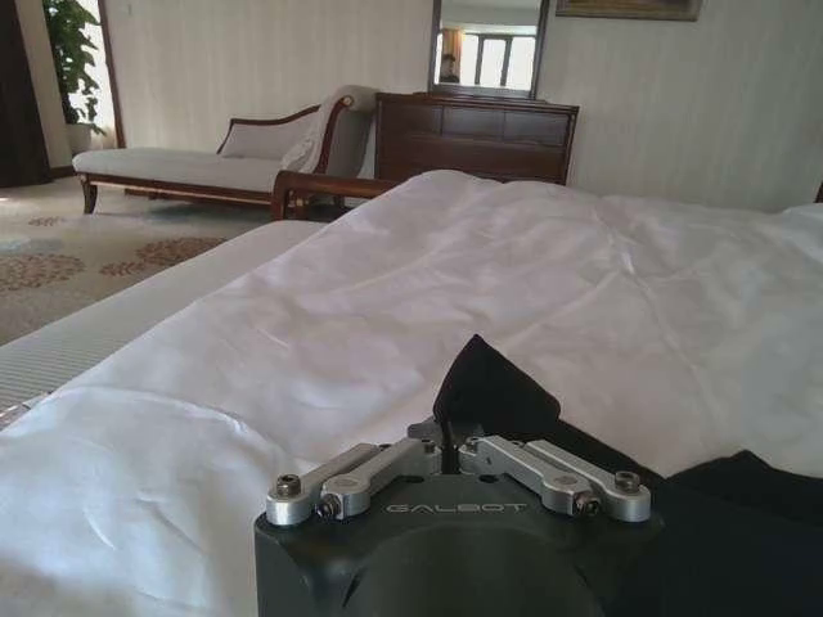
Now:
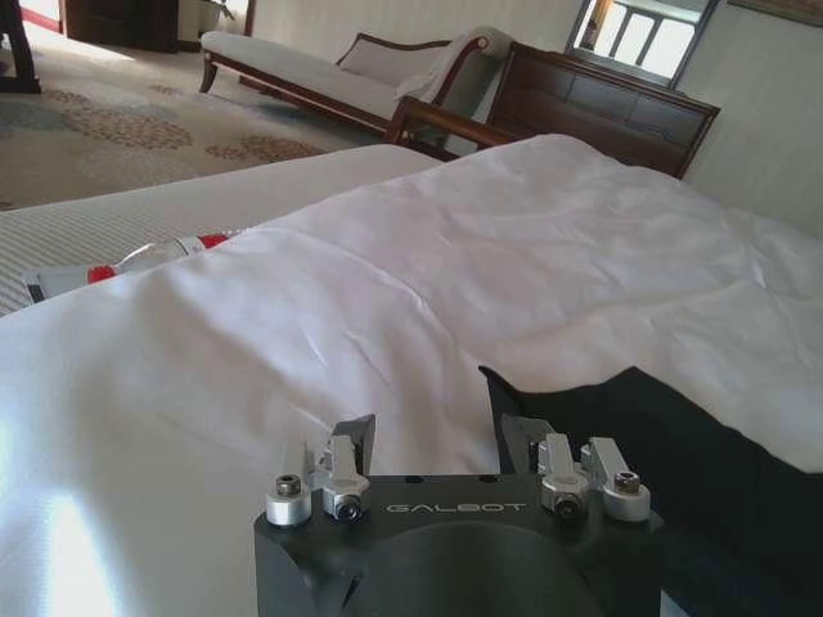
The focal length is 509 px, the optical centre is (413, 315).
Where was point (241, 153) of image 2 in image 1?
[138, 265]
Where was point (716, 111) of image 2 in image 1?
[576, 109]
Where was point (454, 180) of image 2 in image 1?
[309, 258]
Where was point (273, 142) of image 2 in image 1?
[170, 244]
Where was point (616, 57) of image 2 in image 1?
[480, 82]
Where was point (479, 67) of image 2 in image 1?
[352, 123]
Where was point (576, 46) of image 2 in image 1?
[437, 82]
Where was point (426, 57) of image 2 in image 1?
[301, 125]
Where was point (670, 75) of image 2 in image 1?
[528, 87]
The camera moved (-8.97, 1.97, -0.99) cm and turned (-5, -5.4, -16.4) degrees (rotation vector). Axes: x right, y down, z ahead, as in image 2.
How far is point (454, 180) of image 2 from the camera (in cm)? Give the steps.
In image 1: (309, 258)
Lens distortion: small
Without the rotation = (309, 258) rotated by (5, 5.4, 16.4) degrees = (383, 194)
Disparity in x = 383 - 454 = -71 px
Pixels from centre = 383 - 413 = -30 px
Depth = (focal length × move right - pixels from centre × move ahead) / disparity = (509 × (-8.97) - (-30) × (-0.99)) / (-71) = (-4565.73 - 29.7) / (-71) = -4595.43 / (-71) = 64.7 cm
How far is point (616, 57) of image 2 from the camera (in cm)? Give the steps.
In image 1: (480, 82)
Lens distortion: small
Without the rotation = (480, 82) rotated by (5, 5.4, 16.4) degrees = (608, 58)
Disparity in x = 608 - 616 = -8 px, too small to triangulate
Depth by eye ≈ 302.1 cm
